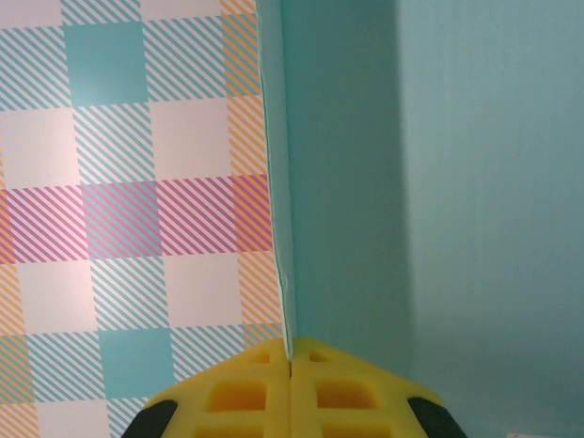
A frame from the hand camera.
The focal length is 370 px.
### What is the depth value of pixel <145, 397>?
roughly 45 centimeters

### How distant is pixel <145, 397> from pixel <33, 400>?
roughly 14 centimeters

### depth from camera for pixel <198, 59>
roughly 41 centimeters

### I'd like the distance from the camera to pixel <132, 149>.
roughly 42 centimeters

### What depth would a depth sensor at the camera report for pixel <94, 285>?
roughly 43 centimeters

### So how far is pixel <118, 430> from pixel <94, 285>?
roughly 19 centimeters

